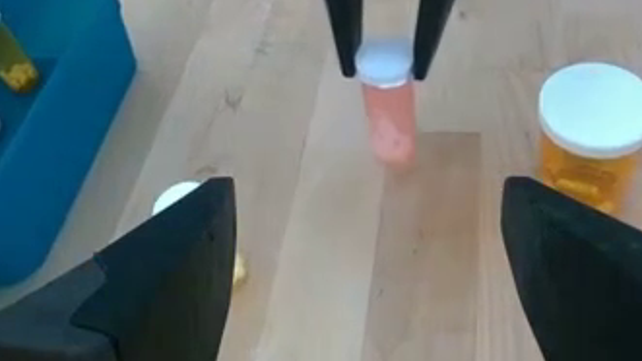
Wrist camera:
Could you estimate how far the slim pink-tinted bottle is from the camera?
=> 26.4 cm.
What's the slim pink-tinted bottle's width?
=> 2.1 cm.
